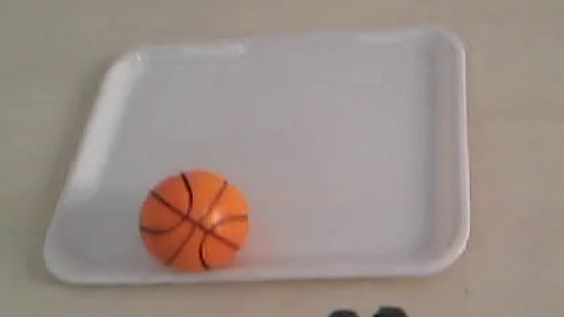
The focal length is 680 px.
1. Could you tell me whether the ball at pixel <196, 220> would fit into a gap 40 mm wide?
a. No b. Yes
a.
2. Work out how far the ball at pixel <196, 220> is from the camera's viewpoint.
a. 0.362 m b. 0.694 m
a.
